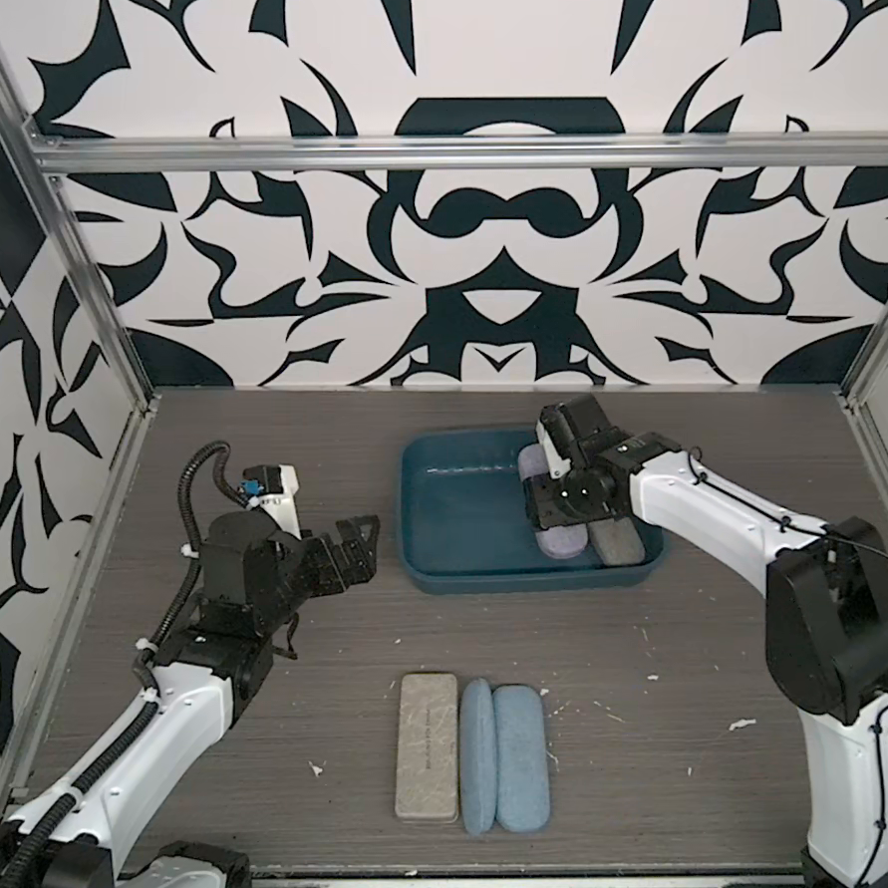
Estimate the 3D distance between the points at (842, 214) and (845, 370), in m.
0.313
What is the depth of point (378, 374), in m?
1.251
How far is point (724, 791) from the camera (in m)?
0.848
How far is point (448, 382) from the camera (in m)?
1.265
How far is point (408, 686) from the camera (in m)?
0.887
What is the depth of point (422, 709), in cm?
86.9
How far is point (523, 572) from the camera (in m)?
0.985
